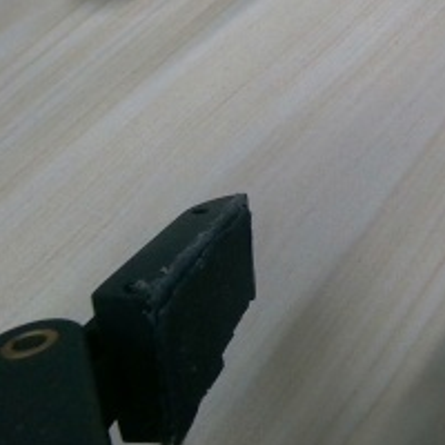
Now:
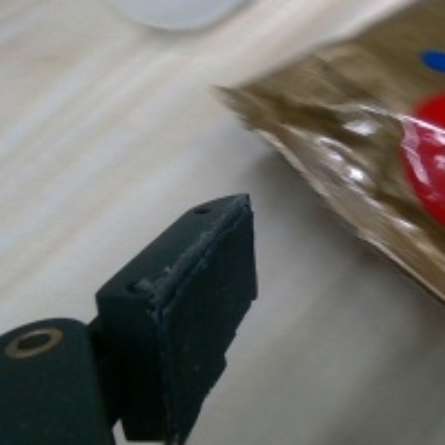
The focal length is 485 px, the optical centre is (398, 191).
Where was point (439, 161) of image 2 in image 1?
moved
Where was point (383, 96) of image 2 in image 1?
moved
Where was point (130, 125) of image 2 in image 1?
[62, 86]
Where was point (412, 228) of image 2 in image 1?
moved
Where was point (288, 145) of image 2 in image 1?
moved
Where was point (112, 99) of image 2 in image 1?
[43, 62]
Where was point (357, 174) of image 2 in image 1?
moved
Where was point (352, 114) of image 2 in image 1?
moved
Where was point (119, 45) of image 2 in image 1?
[48, 10]
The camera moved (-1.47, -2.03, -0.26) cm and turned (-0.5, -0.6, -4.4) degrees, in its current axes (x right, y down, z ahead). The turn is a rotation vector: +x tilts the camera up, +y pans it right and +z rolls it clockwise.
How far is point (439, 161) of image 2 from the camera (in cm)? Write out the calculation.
In image 1: it moved, so can't triangulate
Depth by eye ≈ 12.6 cm
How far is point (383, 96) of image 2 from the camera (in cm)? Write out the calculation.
In image 1: it moved, so can't triangulate
Depth by eye ≈ 13.1 cm
